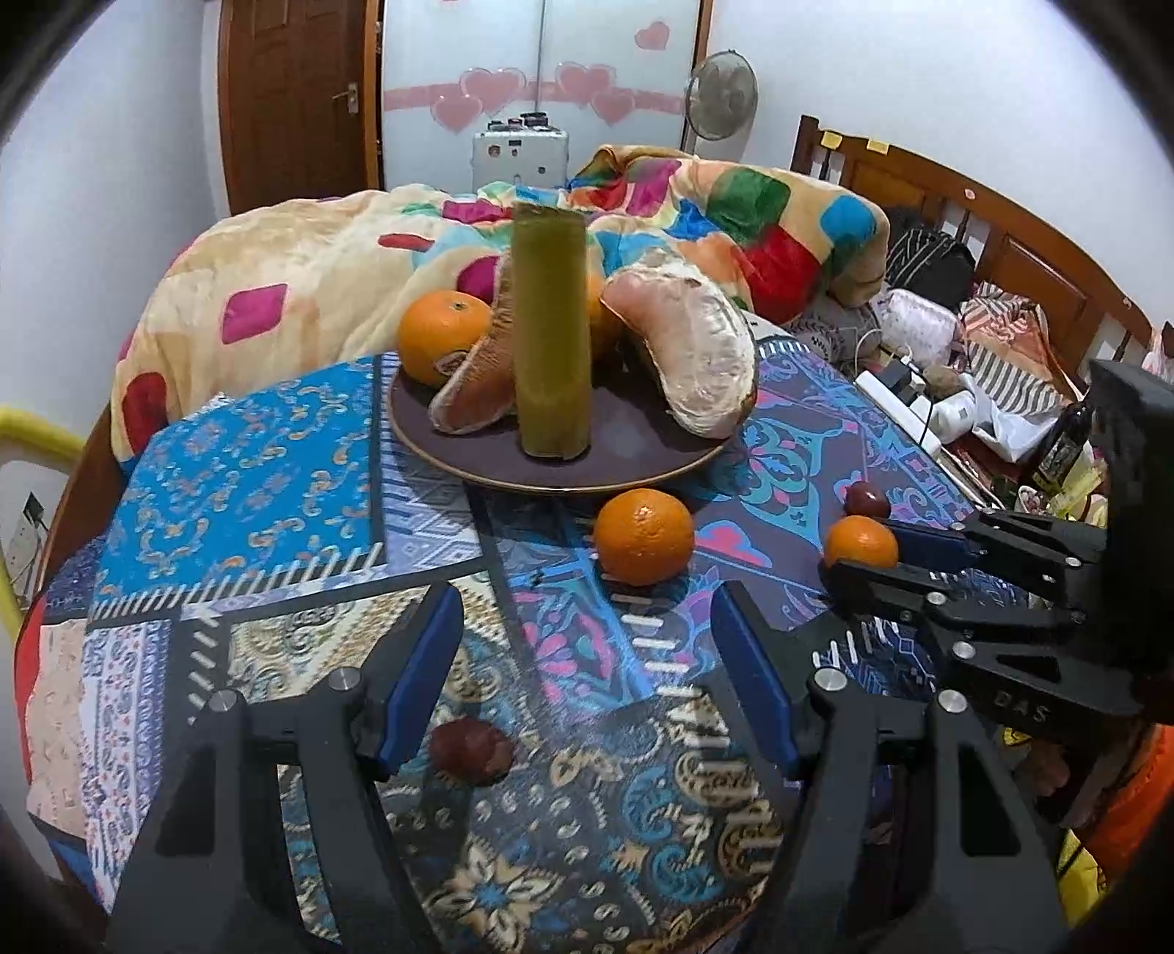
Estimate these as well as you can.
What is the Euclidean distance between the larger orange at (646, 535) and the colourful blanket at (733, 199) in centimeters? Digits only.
73.4
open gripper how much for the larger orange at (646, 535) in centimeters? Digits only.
3.6
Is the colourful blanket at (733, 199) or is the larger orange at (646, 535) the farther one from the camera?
colourful blanket
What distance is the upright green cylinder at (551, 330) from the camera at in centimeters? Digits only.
17.9
